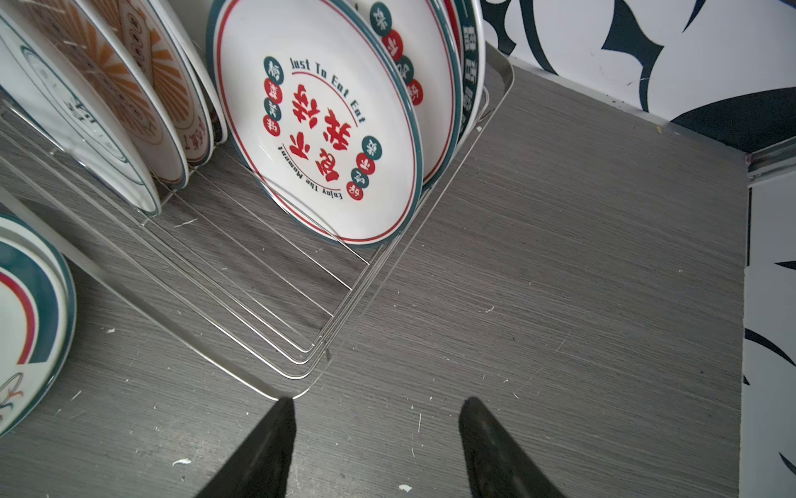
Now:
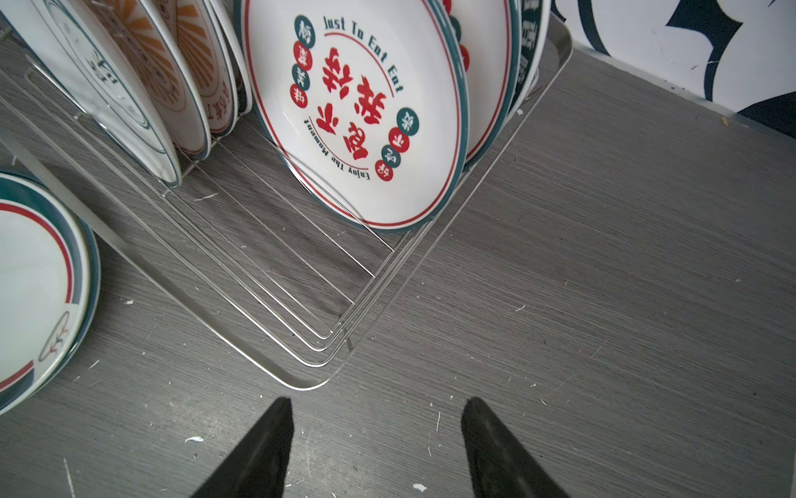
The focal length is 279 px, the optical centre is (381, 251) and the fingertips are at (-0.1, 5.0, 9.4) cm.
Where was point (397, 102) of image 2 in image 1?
[361, 131]
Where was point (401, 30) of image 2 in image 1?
[358, 71]
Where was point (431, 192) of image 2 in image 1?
[397, 209]
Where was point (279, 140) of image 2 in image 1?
[255, 166]
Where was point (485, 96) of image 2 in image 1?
[438, 124]
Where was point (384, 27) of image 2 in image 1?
[344, 68]
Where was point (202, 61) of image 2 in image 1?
[177, 98]
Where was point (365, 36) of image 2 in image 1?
[328, 75]
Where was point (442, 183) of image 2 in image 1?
[405, 200]
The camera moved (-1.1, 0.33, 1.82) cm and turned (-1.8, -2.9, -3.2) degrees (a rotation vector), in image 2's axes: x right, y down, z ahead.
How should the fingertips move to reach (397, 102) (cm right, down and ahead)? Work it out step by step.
Same point in image 1: (361, 131)
Lens distortion: small
Without the rotation = (361, 131) rotated by (1.8, 2.9, 3.2) degrees = (382, 120)
Shift in y = 120 - 102 = 18 px
Pixels from centre = 120 - 251 = -131 px
Depth = (focal length * move down - pixels from centre * move ahead) / shift = (279 * 0.33 - (-131) * 1.82) / 18 = (92.07 - (-238.42)) / 18 = 330.49 / 18 = 18.4 cm
Right of the camera ~ 1.0 cm
Down from the camera ~ -9.3 cm
Offset = (right, down, depth) - fingertips = (1.0, -9.3, 18.4) - (-0.1, 5.0, 9.4) = (1.1, -14.3, 9.0) cm
Between the fingers? no
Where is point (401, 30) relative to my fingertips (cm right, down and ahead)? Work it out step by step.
Same point in image 1: (358, 71)
Lens distortion: small
Without the rotation = (358, 71) rotated by (1.8, 2.9, 3.2) degrees = (382, 58)
Shift in y = 58 - 30 = 28 px
Pixels from centre = 58 - 251 = -193 px
Depth = (focal length * move down - pixels from centre * move ahead) / shift = (279 * 0.33 - (-193) * 1.82) / 28 = (92.07 - (-351.26)) / 28 = 443.33 / 28 = 15.8 cm
Right of the camera ~ 1.1 cm
Down from the camera ~ -11.7 cm
Offset = (right, down, depth) - fingertips = (1.1, -11.7, 15.8) - (-0.1, 5.0, 9.4) = (1.2, -16.7, 6.4) cm
Between the fingers? no
